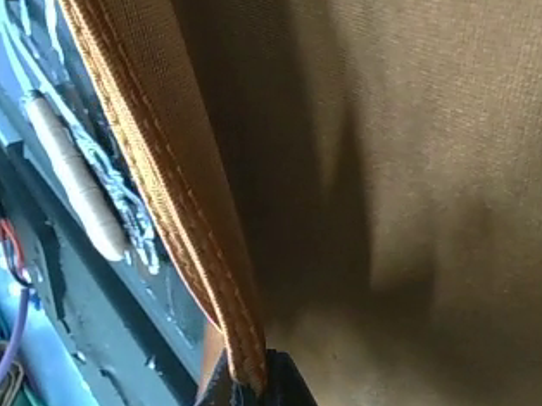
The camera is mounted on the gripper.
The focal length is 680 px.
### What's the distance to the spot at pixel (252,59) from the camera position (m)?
Maybe 0.142 metres.

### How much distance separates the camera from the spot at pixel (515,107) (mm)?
That's 90 millimetres.

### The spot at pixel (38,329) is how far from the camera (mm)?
Approximately 522 millimetres.

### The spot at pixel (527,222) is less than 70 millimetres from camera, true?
no

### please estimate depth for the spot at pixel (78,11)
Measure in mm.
Depth: 122 millimetres.

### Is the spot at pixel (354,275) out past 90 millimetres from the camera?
yes

